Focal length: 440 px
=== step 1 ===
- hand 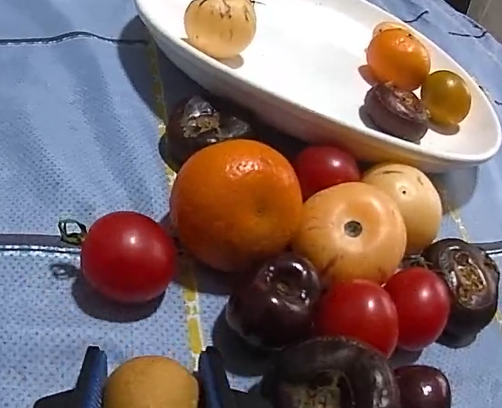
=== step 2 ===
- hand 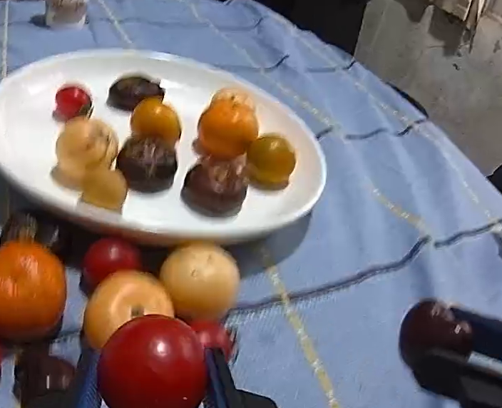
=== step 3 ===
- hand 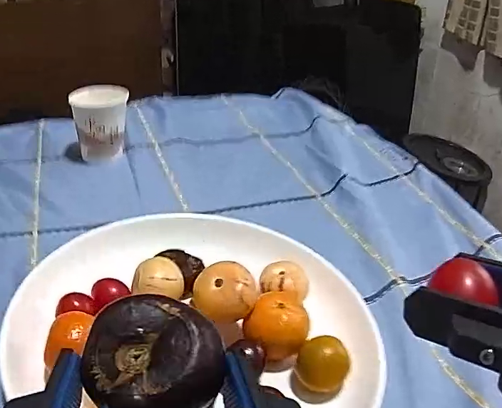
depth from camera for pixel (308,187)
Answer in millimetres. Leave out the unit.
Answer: 528
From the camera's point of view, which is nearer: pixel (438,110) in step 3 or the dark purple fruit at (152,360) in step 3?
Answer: dark purple fruit at (152,360) in step 3
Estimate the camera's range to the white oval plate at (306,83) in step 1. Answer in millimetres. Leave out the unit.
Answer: 266
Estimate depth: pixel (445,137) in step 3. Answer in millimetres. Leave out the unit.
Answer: 1695
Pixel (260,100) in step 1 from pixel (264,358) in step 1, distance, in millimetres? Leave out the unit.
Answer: 106
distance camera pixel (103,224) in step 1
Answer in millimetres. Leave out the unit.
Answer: 128
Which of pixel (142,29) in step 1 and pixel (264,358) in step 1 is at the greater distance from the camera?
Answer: pixel (142,29) in step 1
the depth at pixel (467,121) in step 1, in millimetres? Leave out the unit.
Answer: 284
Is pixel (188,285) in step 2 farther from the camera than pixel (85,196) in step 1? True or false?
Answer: true
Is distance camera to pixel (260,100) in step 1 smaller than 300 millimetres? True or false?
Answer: true
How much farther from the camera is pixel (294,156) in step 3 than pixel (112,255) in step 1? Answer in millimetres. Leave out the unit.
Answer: 467
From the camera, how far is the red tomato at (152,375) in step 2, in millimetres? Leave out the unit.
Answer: 97
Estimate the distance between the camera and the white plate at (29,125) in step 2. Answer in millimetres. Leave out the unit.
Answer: 297
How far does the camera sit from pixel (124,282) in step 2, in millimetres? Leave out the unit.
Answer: 195
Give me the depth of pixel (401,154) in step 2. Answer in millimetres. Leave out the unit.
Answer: 468
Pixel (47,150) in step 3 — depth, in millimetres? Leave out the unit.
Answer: 536
